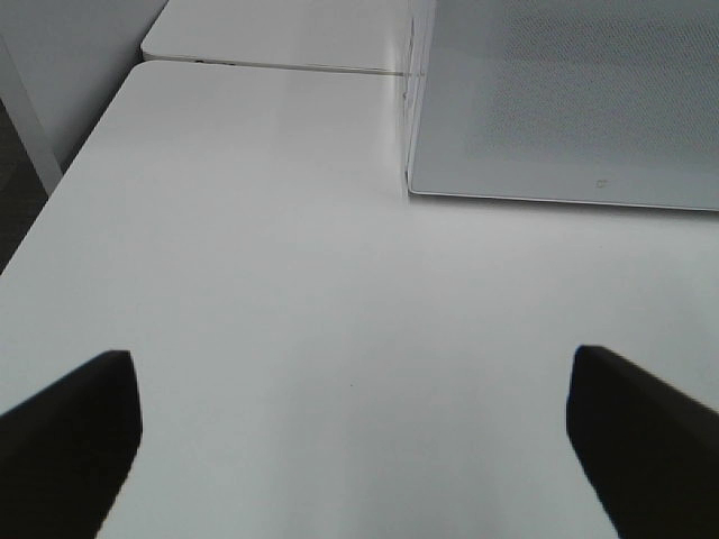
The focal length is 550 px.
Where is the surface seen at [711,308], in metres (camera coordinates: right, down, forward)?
(0.285, 0.051, 0.450)

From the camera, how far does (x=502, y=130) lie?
0.470 m

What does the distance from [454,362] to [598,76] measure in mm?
246

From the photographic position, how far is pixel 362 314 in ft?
1.453

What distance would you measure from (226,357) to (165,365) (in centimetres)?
4.4

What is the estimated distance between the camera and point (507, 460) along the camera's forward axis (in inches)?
14.35

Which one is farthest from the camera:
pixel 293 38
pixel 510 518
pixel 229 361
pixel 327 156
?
pixel 293 38

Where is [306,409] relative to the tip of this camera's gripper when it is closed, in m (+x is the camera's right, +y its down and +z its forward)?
(-0.036, 0.083, 0.266)

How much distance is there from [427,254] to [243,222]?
0.172 meters

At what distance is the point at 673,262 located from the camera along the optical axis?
0.482m

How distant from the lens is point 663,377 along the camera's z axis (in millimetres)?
406

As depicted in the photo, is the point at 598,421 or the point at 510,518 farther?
the point at 510,518

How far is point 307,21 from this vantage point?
787 mm

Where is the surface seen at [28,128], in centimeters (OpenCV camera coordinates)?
(-33.8, -12.0, 57.6)

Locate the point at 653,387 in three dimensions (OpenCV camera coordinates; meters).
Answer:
(0.052, 0.025, 0.098)

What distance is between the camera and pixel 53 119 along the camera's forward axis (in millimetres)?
591

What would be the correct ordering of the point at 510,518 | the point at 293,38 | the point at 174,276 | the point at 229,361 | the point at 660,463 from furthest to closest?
the point at 293,38, the point at 174,276, the point at 229,361, the point at 510,518, the point at 660,463

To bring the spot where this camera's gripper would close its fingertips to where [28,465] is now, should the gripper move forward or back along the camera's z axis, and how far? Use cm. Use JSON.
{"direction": "back", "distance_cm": 3.9}

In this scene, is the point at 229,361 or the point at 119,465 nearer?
the point at 119,465

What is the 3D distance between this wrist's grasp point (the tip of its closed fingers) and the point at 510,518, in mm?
274

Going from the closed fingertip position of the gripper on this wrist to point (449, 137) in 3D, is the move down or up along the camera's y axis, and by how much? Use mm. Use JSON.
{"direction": "up", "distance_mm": 123}

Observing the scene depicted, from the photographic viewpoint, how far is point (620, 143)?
473 mm

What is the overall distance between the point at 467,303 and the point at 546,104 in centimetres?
17.3

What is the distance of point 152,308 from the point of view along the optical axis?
1.459 ft

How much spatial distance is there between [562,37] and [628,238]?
0.196 m
